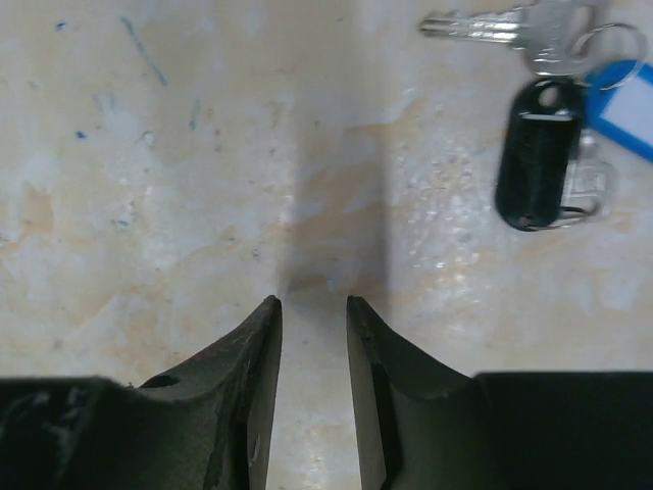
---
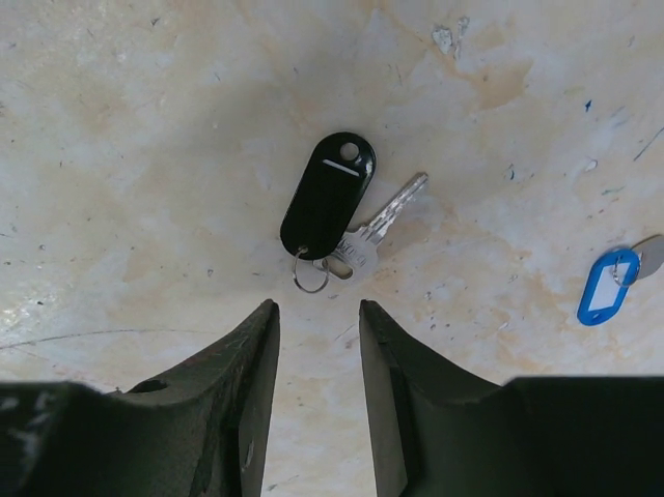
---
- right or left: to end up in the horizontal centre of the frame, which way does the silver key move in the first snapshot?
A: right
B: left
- B
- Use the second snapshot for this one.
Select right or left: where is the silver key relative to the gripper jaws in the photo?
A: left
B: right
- B
